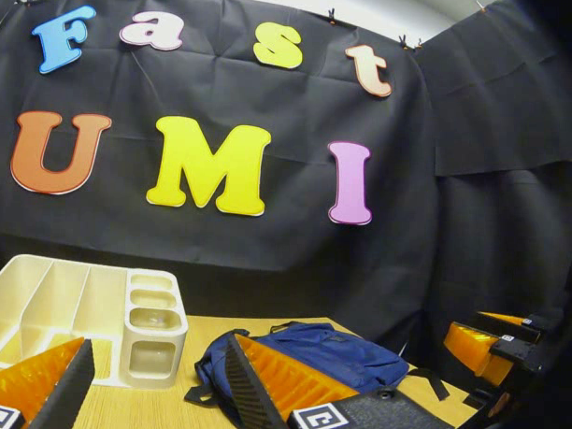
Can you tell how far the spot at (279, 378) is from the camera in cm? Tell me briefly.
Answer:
Around 10 cm.
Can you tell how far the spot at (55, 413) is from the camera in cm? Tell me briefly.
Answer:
Around 5 cm.
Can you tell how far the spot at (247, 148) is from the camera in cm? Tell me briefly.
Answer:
Around 85 cm.
